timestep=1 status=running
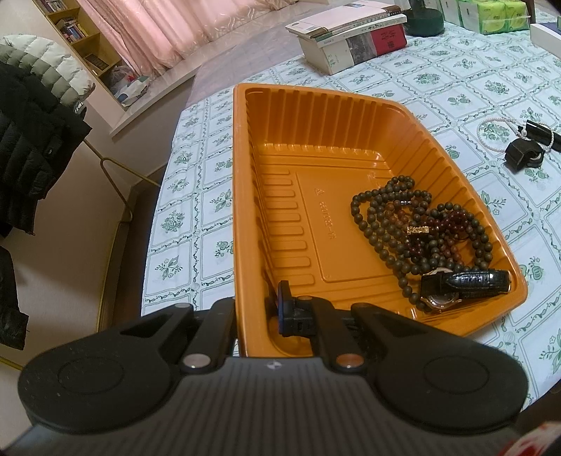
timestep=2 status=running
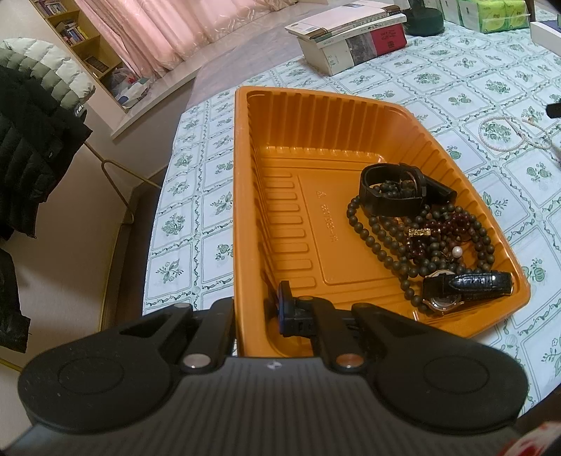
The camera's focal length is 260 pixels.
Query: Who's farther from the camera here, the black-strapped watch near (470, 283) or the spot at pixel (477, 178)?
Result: the spot at pixel (477, 178)
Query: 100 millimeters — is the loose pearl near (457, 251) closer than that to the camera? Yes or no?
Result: no
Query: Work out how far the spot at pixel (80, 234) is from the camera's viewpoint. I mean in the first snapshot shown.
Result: 1075 millimeters
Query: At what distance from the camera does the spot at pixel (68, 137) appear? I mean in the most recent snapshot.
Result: 628 millimeters
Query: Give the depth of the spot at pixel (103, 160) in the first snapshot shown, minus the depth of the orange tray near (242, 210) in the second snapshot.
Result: 1087 millimeters
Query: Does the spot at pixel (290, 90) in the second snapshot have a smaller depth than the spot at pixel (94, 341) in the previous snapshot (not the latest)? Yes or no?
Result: no
